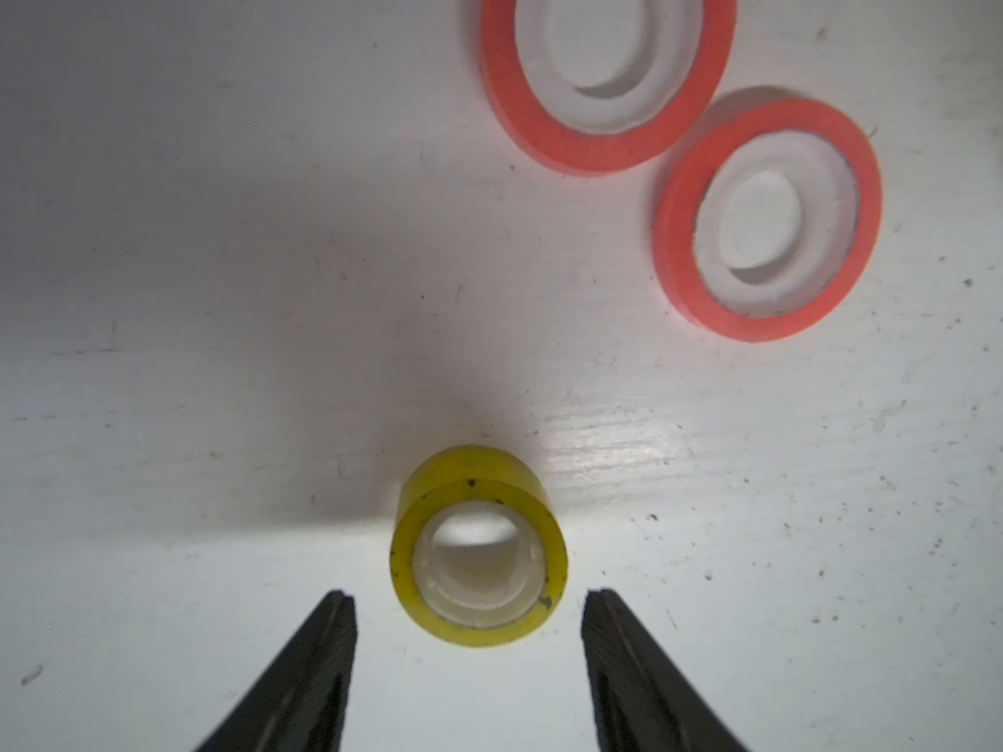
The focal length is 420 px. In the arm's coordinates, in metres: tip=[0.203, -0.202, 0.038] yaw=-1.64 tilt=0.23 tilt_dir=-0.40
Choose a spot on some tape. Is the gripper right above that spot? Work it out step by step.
Tape: pixel (461, 484)
Going straight down, the gripper lands at: (466, 527)
Gap right in the picture ≈ -0.003 m
Gap up in the picture ≈ 0.023 m
Picture right, in the arm's axes = (cos(yaw), sin(yaw)) = (cos(-1.64), sin(-1.64)) = (-0.069, -0.998)
Picture up, in the arm's axes = (-sin(yaw), cos(yaw)) = (0.998, -0.069)
Move = gap right * picture right + gap up * picture up = -0.003 * (-0.069, -0.998) + 0.023 * (0.998, -0.069) = (0.023, 0.001) m
Goal = tip + move = (0.203, -0.202) + (0.023, 0.001) = (0.226, -0.201) m
Distance to move = sqrt(0.023^2 + 0.001^2) = 0.023 m
Lined up (within 0.02 m)? 0.023 >= 0.02, so no
